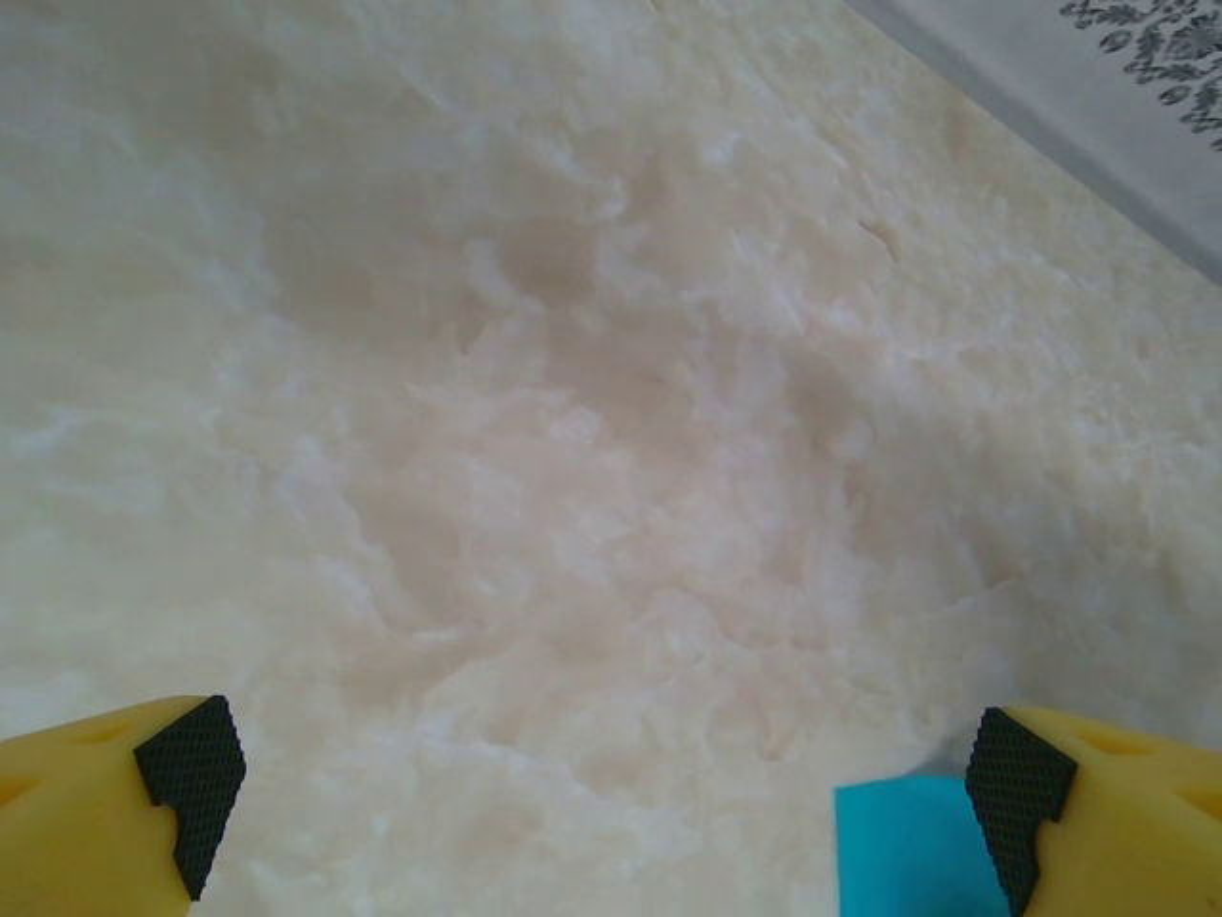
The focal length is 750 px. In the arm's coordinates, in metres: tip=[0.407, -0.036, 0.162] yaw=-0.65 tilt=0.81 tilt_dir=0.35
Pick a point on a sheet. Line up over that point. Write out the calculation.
Sheet: at (911, 853)
Going straight down, the gripper lands at: (355, 666)
Offset right in the image: about 0.229 m
Offset up in the image: about -0.082 m
Image right, in the arm's axes = (cos(yaw), sin(yaw)) = (cos(-0.65), sin(-0.65)) = (0.796, -0.605)
Image up, in the arm's axes = (-sin(yaw), cos(yaw)) = (0.605, 0.796)
Move = offset right * image right + offset up * image up = 0.229 * (0.796, -0.605) + (-0.082) * (0.605, 0.796) = (0.133, -0.204) m
Goal = tip + move = (0.407, -0.036) + (0.133, -0.204) = (0.540, -0.240) m
Length of the move = sqrt(0.133^2 + (-0.204)^2) = 0.244 m
Lined up to begin with (within 0.02 m)? 0.244 >= 0.02, so no
